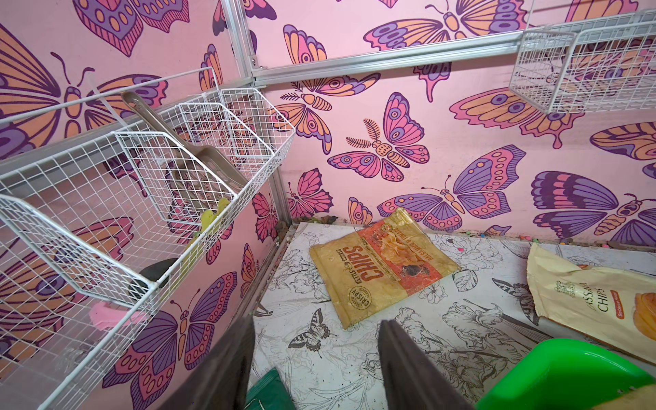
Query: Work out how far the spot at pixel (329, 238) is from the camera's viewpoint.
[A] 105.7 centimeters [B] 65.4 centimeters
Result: [B]
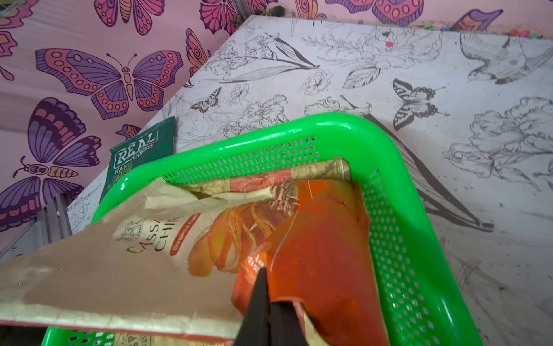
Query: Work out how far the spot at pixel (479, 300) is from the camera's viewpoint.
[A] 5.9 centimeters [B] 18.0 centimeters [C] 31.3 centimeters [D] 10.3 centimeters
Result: [B]
